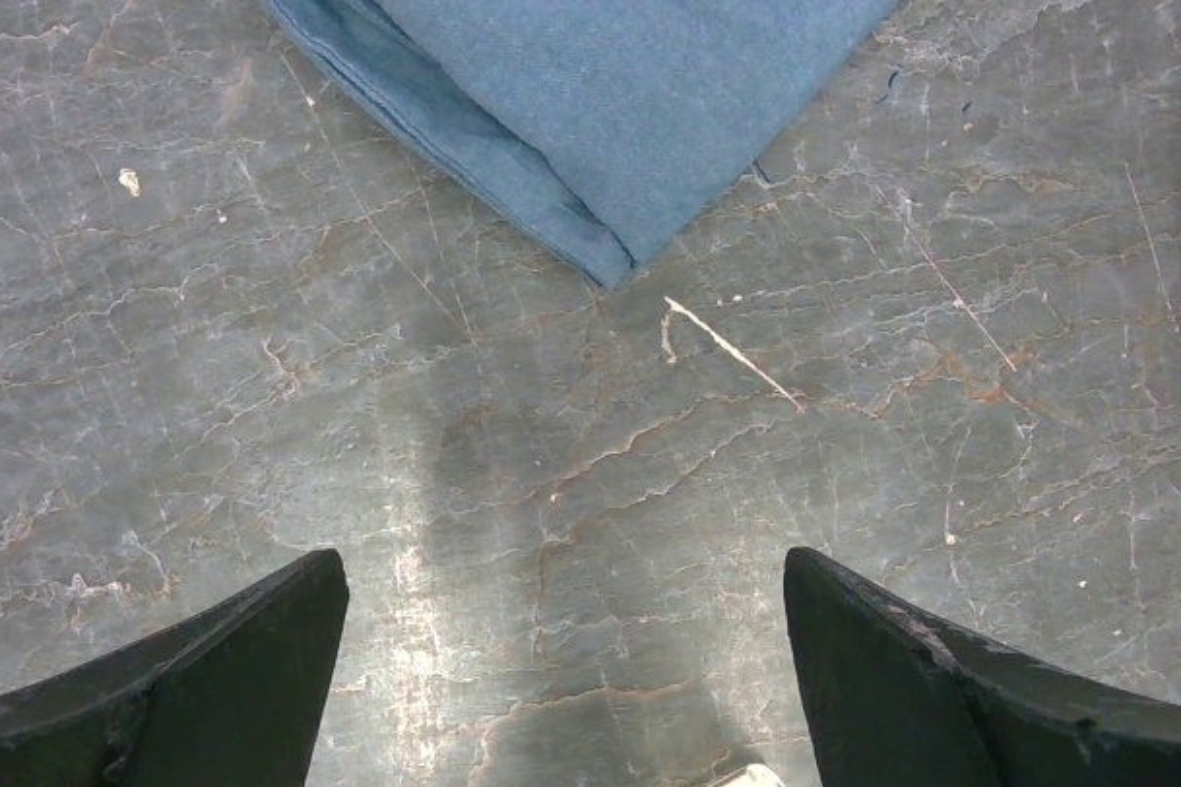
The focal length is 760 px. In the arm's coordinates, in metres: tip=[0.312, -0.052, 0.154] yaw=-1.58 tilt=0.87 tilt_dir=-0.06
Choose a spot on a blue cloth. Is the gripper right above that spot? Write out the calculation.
Blue cloth: pixel (596, 117)
Spot straight below the gripper: (540, 512)
Gap right in the picture: about 0.018 m
Gap up in the picture: about 0.134 m
Picture right, in the arm's axes = (cos(yaw), sin(yaw)) = (cos(-1.58), sin(-1.58)) = (-0.009, -1.000)
Picture up, in the arm's axes = (-sin(yaw), cos(yaw)) = (1.000, -0.009)
Move = gap right * picture right + gap up * picture up = 0.018 * (-0.009, -1.000) + 0.134 * (1.000, -0.009) = (0.134, -0.019) m
New position = tip + move = (0.312, -0.052) + (0.134, -0.019) = (0.446, -0.071) m
Length of the move = sqrt(0.134^2 + (-0.019)^2) = 0.135 m
Lined up (within 0.02 m)? 0.135 >= 0.02, so no
